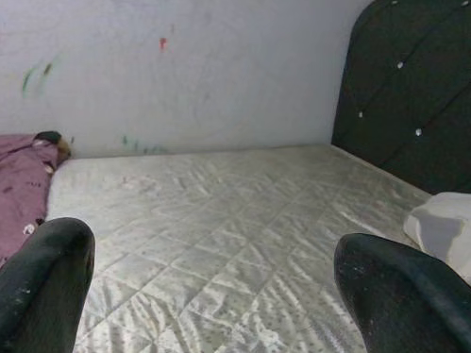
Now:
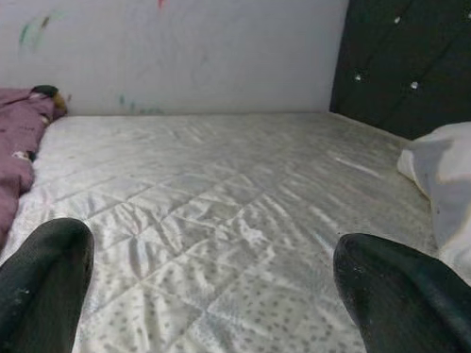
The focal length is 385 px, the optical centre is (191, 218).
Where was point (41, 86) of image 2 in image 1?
[44, 132]
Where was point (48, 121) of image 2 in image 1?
[53, 170]
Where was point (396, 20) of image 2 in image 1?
[399, 65]
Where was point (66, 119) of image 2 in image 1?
[70, 163]
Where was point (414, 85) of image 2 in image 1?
[418, 132]
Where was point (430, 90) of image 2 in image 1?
[434, 139]
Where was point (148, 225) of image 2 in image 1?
[166, 325]
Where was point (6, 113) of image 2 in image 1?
[10, 164]
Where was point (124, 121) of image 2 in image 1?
[128, 165]
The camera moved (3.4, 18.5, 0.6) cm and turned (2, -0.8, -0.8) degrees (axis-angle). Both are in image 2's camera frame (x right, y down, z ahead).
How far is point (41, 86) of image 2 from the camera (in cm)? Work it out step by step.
Match in image 1: (44, 132)
Lens distortion: small
Without the rotation = (44, 132) rotated by (-2, 0.8, 0.8) degrees = (52, 144)
Shift in y = 144 - 86 = 58 px
Pixels from centre = 144 - 218 = -74 px
Depth = (focal length * move down - pixels from centre * move ahead) / shift = (385 * 18.5 - (-74) * 0.6) / 58 = (7122.5 - (-44.4)) / 58 = 7166.9 / 58 = 123.6 cm
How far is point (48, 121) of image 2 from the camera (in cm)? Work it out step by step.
Match in image 1: (53, 170)
Lens distortion: small
Without the rotation = (53, 170) rotated by (-2, 0.8, 0.8) degrees = (60, 182)
Shift in y = 182 - 121 = 61 px
Pixels from centre = 182 - 218 = -36 px
Depth = (focal length * move down - pixels from centre * move ahead) / shift = (385 * 18.5 - (-36) * 0.6) / 61 = (7122.5 - (-21.6)) / 61 = 7144.1 / 61 = 117.1 cm
